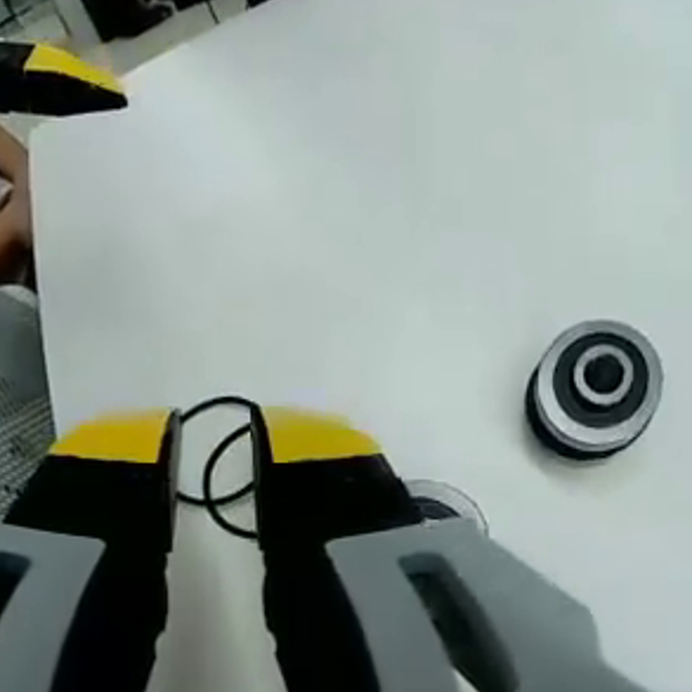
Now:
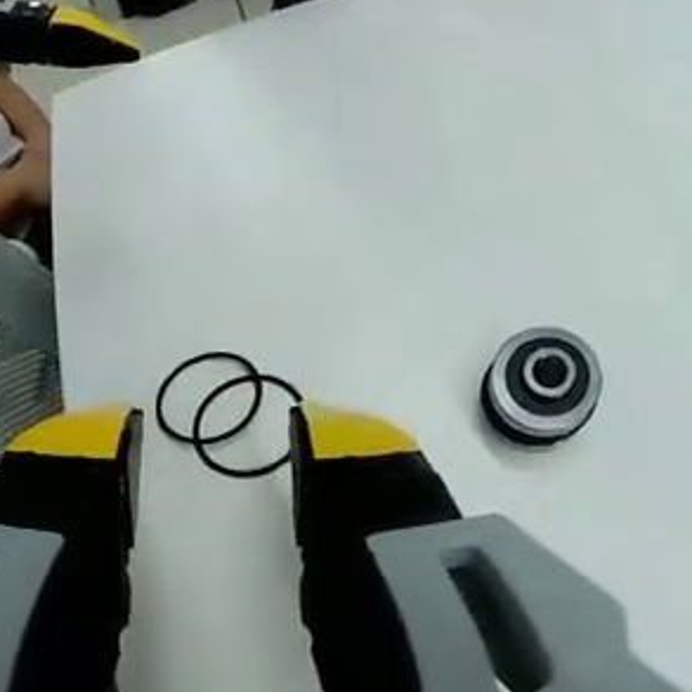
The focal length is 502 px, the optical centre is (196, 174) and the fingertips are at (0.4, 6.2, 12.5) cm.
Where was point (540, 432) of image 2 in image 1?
[595, 446]
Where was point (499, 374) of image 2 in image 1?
[546, 381]
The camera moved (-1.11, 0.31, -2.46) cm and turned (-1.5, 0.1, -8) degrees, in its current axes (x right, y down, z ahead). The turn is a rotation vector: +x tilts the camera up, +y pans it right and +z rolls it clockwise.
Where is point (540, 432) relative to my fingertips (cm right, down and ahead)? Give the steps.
Match in image 1: (595, 446)
Lens distortion: too large to triangulate
Estimated depth ≈ 11.3 cm
Right of the camera ≈ 10.7 cm
Down from the camera ≈ 8.0 cm
Offset = (right, down, depth) - fingertips = (10.7, 8.0, 11.3) - (0.4, 6.2, 12.5) = (10.3, 1.8, -1.2) cm
Would the fingertips close on that exact spot? no
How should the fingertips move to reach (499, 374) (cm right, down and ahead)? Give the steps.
Match in image 1: (546, 381)
Lens distortion: too large to triangulate
Estimated depth ≈ 13.3 cm
Right of the camera ≈ 9.9 cm
Down from the camera ≈ 6.6 cm
Offset = (right, down, depth) - fingertips = (9.9, 6.6, 13.3) - (0.4, 6.2, 12.5) = (9.5, 0.4, 0.8) cm
Would the fingertips close on that exact spot? no
